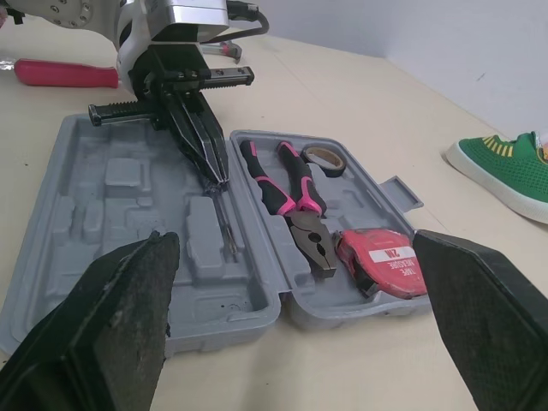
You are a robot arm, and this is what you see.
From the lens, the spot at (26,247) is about 6 inches away.
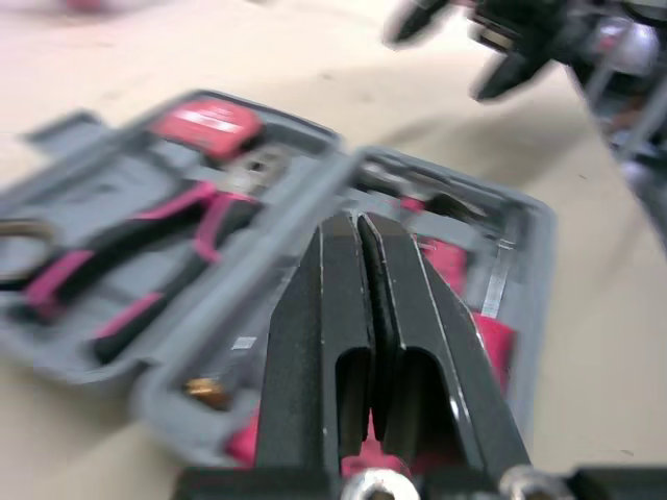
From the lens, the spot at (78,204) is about 8 inches away.
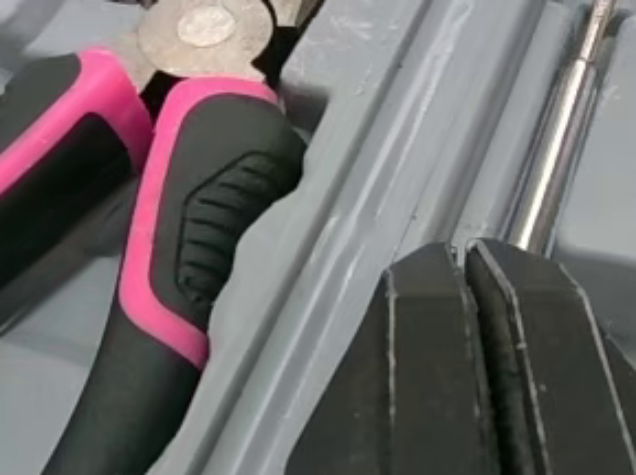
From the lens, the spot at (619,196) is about 4 inches away.
